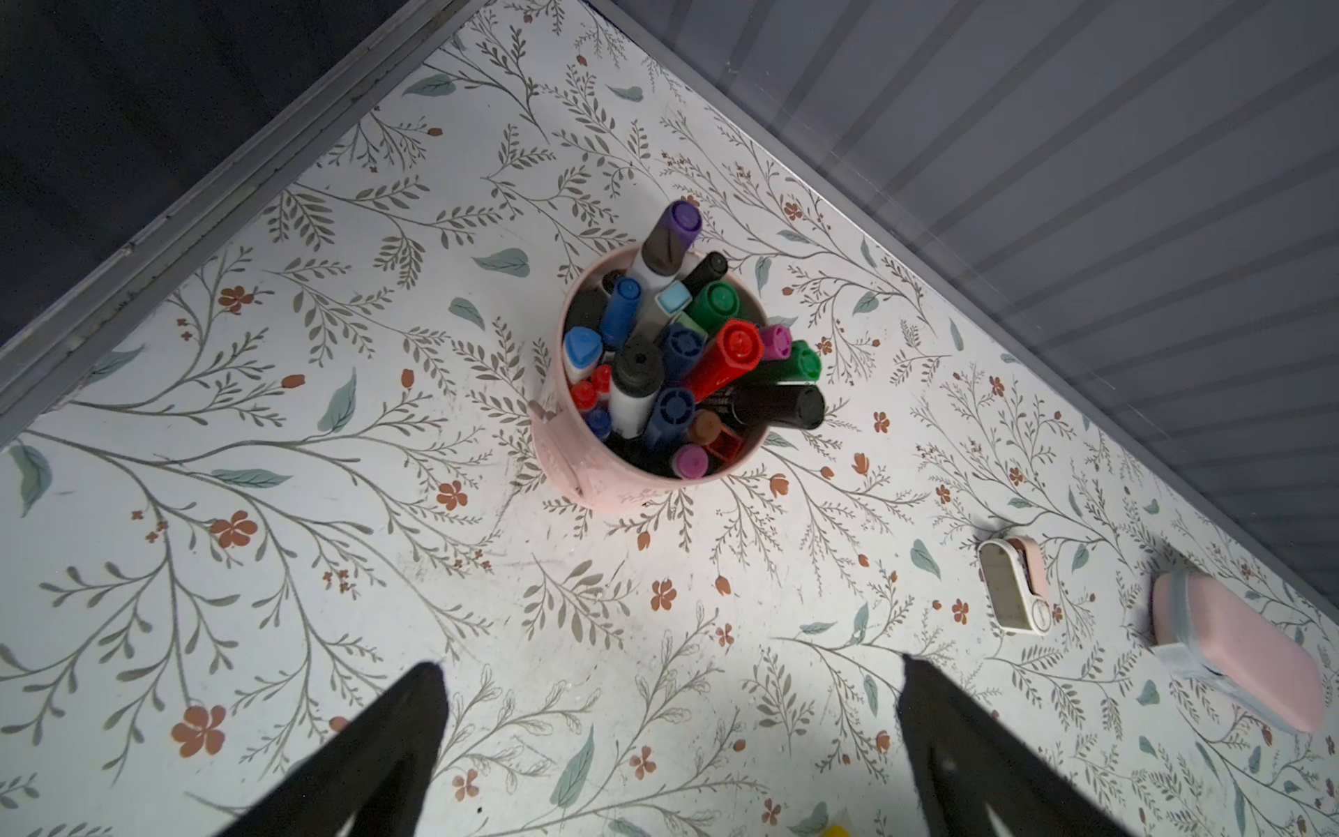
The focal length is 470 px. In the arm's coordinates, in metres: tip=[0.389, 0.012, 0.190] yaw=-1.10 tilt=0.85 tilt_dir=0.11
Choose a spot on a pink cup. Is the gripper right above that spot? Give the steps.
Pink cup: at (565, 437)
Where the gripper would land: (547, 617)
Error right in the image ≈ -0.012 m (measured in the arm's xy plane; from this camera angle, the point appears right of the landing spot)
Error up in the image ≈ 0.066 m
Image right, in the arm's axes = (cos(yaw), sin(yaw)) = (cos(-1.10), sin(-1.10)) = (0.454, -0.891)
Image up, in the arm's axes = (-sin(yaw), cos(yaw)) = (0.891, 0.454)
Move = error right × image right + error up × image up = -0.012 × (0.454, -0.891) + 0.066 × (0.891, 0.454) = (0.053, 0.041) m
New position = tip + move = (0.389, 0.012) + (0.053, 0.041) = (0.442, 0.053) m
Distance to move = √(0.053² + 0.041²) = 0.067 m
Lined up (within 0.02 m)? 0.067 ≥ 0.02, so no
